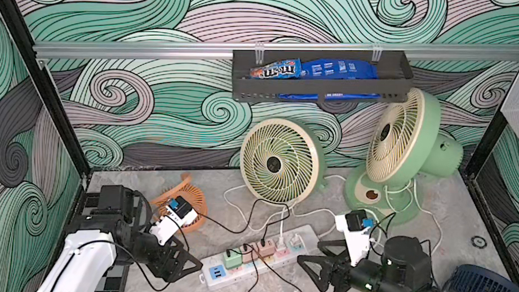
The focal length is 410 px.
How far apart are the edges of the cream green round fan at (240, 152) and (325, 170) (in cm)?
24.1
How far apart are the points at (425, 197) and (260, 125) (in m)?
0.512
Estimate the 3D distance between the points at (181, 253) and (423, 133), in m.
0.558
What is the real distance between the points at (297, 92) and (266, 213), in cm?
35.1
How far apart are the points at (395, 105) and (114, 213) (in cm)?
68.4
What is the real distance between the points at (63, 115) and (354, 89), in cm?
76.7
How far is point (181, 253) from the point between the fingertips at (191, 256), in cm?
9.1
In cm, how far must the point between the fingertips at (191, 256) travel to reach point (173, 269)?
9.8
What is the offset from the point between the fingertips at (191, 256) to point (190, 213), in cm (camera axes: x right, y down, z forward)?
1.0, -9.2, -7.6
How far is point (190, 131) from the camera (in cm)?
118.0
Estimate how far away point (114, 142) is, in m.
1.207
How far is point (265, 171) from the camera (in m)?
1.083
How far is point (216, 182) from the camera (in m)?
1.210
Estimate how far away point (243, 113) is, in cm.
114.1
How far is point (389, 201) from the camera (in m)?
1.097
